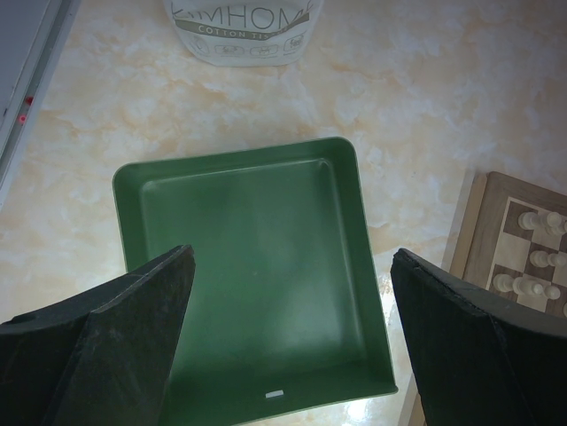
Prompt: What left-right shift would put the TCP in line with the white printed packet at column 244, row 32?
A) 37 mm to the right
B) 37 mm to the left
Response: B

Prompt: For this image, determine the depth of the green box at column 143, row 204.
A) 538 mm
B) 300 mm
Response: B

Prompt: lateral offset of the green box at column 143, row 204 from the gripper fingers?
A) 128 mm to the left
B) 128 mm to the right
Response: A

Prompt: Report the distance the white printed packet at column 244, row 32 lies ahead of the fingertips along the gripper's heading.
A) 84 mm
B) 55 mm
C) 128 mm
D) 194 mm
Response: D

